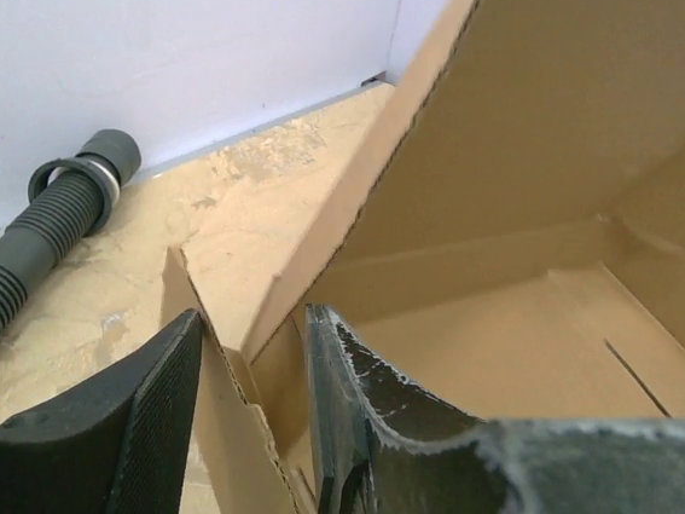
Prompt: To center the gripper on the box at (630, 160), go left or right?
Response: right

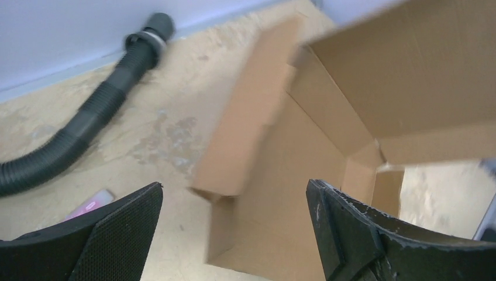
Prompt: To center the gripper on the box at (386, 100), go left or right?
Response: right

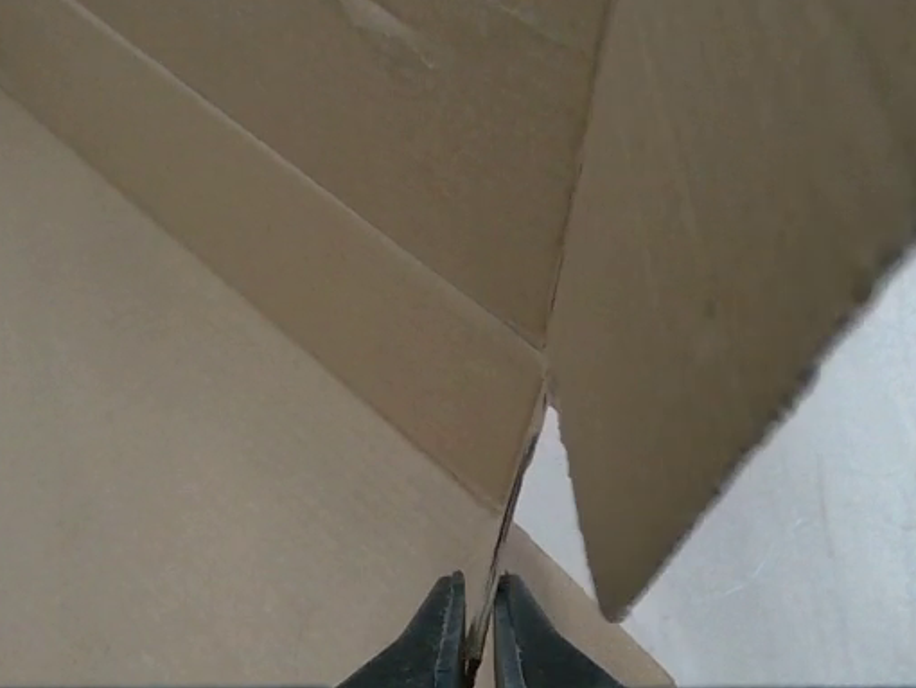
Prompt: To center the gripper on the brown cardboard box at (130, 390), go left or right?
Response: left

